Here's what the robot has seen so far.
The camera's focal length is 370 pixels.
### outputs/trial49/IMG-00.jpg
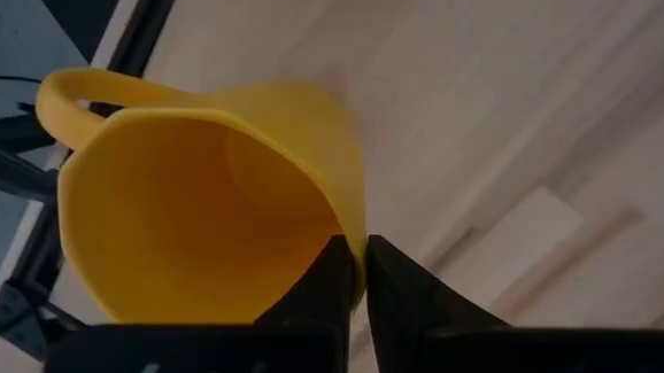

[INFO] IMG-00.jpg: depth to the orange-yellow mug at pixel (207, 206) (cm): 16
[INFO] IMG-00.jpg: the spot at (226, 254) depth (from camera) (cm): 16
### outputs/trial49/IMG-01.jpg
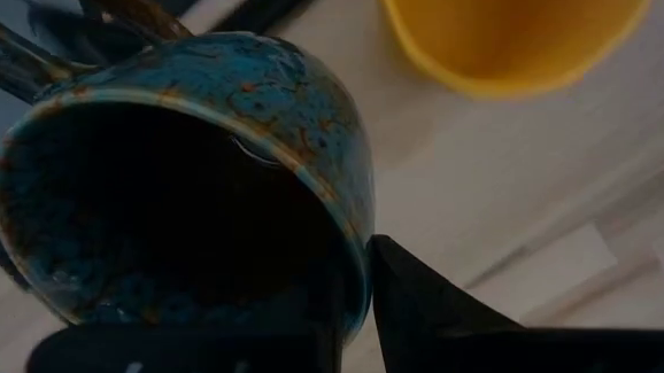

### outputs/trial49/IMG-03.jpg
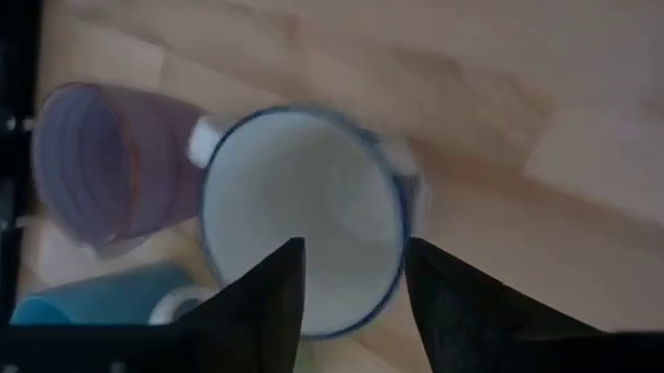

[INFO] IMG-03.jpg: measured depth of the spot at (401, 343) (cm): 24
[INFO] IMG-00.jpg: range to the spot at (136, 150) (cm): 12
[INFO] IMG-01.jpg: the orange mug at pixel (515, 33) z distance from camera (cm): 20
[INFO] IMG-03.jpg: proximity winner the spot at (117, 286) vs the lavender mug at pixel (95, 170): lavender mug at pixel (95, 170)
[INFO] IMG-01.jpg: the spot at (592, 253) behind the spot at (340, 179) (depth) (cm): 20
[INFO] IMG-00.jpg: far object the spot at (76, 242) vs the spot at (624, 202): spot at (624, 202)
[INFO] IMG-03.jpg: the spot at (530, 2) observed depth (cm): 19
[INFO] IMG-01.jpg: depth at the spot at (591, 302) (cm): 29
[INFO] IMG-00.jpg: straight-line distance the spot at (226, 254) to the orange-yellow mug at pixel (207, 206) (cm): 2
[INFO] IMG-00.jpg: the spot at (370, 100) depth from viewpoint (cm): 20
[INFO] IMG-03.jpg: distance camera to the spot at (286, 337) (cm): 8
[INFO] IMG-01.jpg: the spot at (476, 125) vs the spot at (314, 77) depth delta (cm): 11
